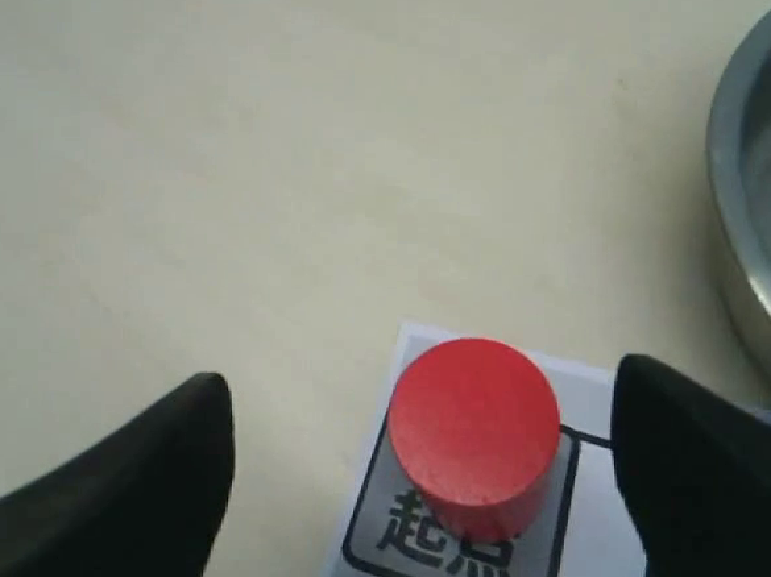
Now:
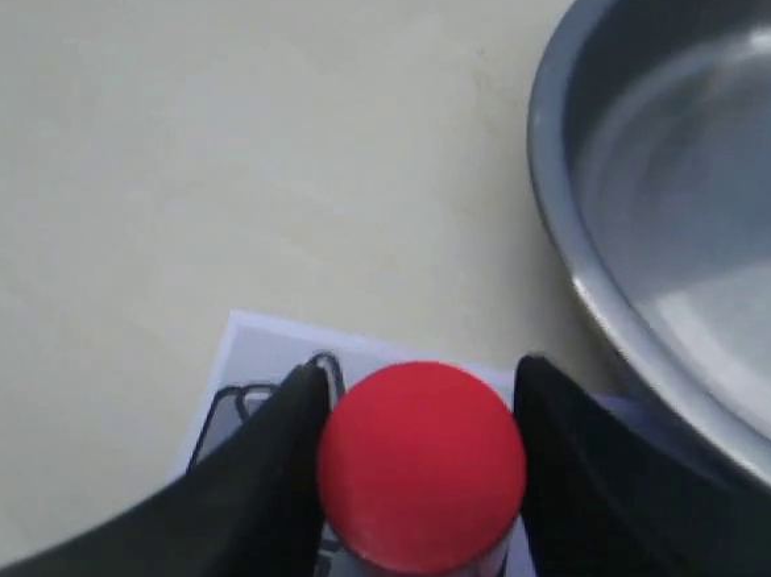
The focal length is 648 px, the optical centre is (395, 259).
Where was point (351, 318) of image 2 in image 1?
[513, 328]
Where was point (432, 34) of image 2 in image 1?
[572, 63]
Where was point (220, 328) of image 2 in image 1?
[392, 332]
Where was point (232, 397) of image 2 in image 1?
hidden
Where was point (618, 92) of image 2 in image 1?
[767, 125]
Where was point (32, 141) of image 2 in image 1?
[205, 156]
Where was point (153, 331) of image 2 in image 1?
[331, 332]
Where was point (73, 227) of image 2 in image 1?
[250, 235]
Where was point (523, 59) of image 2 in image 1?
[664, 89]
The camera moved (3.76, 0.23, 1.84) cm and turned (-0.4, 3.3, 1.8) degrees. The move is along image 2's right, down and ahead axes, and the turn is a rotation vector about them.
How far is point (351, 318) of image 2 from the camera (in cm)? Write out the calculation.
Match in image 1: (513, 328)
Lens distortion: small
With the camera's turn undone = (513, 328) rotated by (0.4, -3.3, -1.8) degrees = (477, 320)
Parallax in x = 477 - 351 = 126 px
Pixels from centre = 477 - 395 = 82 px
Depth = (focal length × move right - pixels from centre × move ahead) / parallax = (648 × 3.76 - 82 × 1.84) / 126 = (2436.48 - 150.88) / 126 = 2285.6 / 126 = 18.1 cm
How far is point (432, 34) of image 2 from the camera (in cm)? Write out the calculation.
Match in image 1: (572, 63)
Lens distortion: small
With the camera's turn undone = (572, 63) rotated by (0.4, -3.3, -1.8) degrees = (527, 56)
Parallax in x = 527 - 432 = 95 px
Pixels from centre = 527 - 395 = 132 px
Depth = (focal length × move right - pixels from centre × move ahead) / parallax = (648 × 3.76 - 132 × 1.84) / 95 = (2436.48 - 242.88) / 95 = 2193.6 / 95 = 23.1 cm
